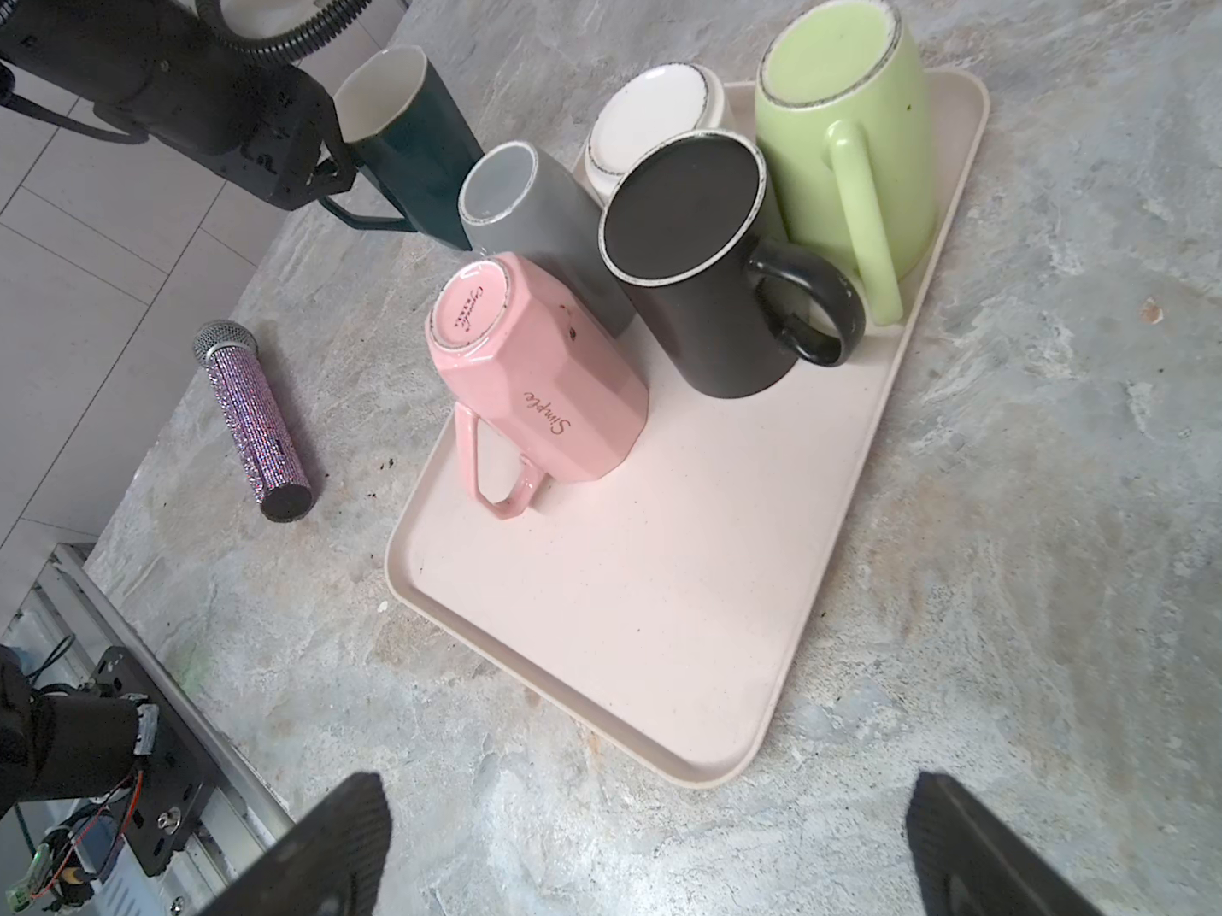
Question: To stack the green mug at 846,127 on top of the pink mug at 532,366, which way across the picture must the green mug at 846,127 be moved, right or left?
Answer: Left.

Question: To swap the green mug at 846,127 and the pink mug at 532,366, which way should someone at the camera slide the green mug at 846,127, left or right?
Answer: Left.

